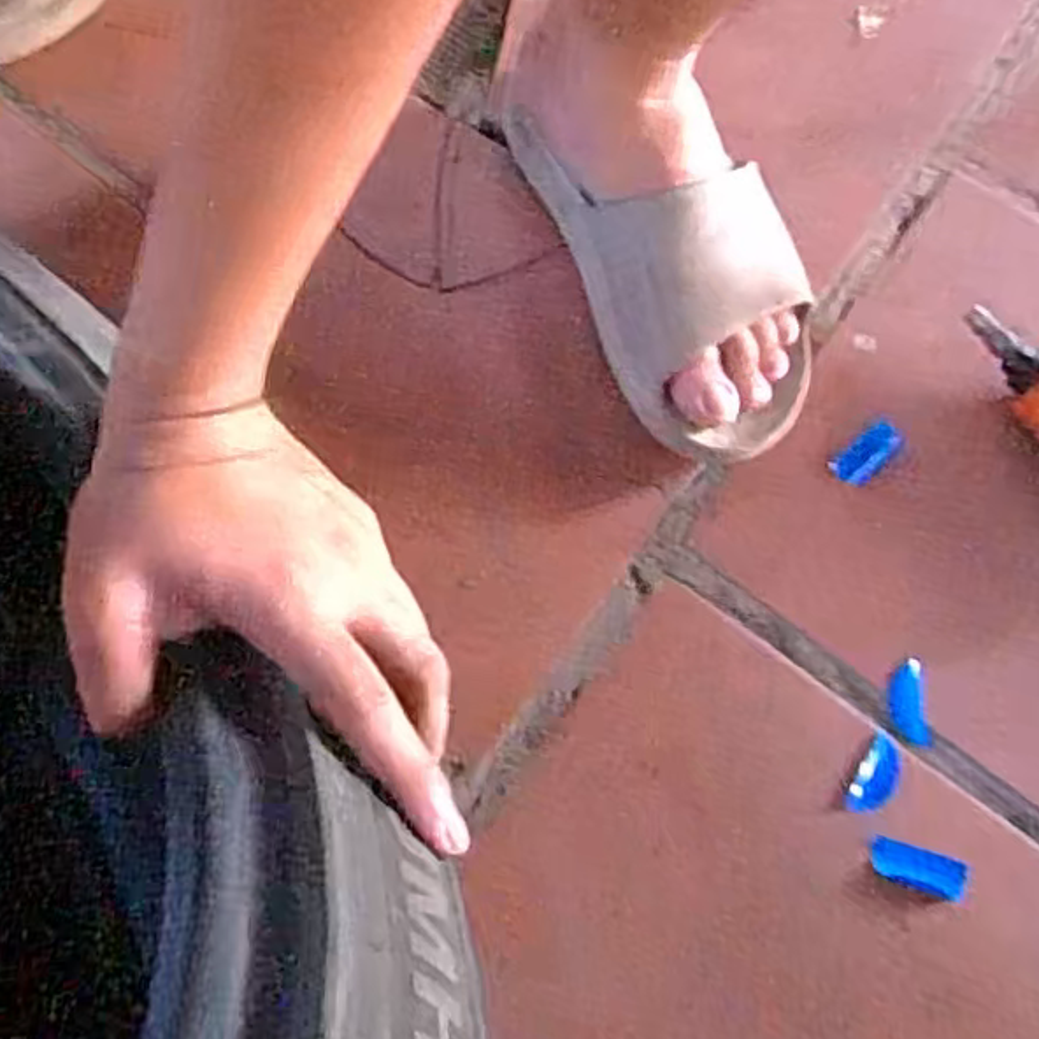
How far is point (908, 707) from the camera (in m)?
0.495
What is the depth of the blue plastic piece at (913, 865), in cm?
46.5
